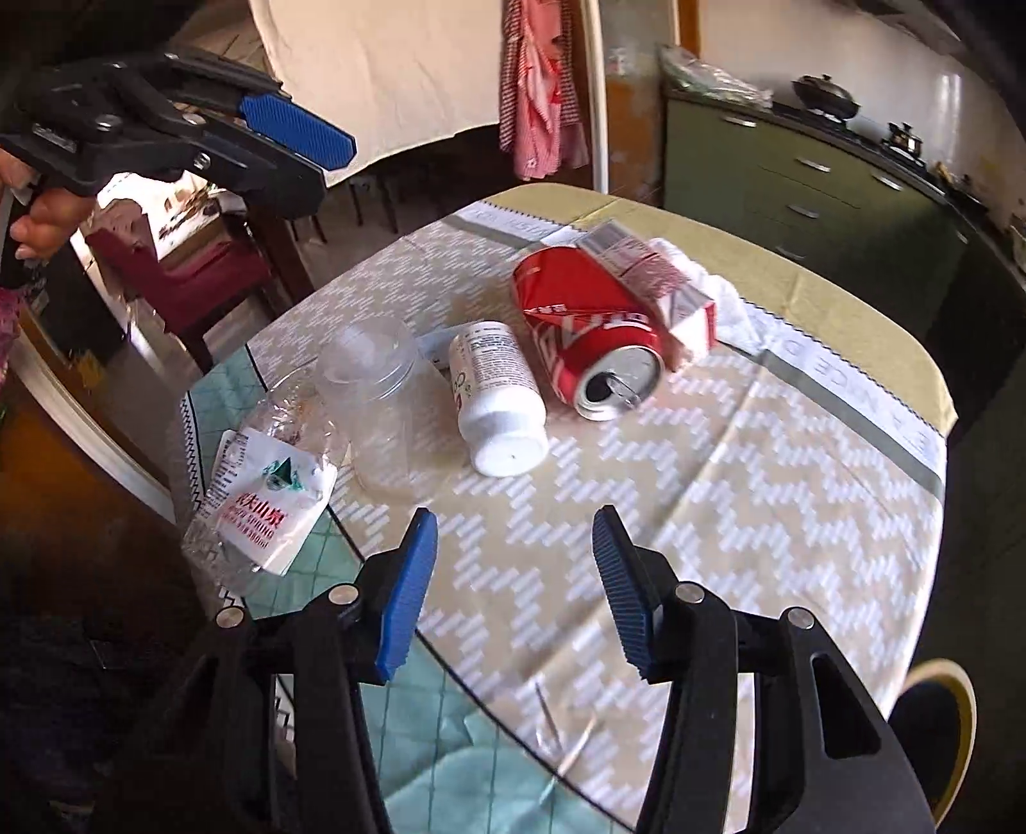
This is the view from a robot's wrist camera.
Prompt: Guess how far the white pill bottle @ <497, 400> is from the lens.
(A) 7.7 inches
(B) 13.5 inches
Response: A

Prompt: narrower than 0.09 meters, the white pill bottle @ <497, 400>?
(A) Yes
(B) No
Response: A

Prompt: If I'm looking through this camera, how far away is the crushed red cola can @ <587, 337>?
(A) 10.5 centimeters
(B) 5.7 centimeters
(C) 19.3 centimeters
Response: C

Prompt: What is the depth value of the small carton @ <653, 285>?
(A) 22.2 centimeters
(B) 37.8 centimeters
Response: A

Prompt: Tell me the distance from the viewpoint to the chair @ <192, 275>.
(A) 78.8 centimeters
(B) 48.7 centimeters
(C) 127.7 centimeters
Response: C

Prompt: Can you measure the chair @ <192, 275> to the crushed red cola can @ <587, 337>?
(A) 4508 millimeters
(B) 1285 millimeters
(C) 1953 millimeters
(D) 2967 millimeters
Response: C

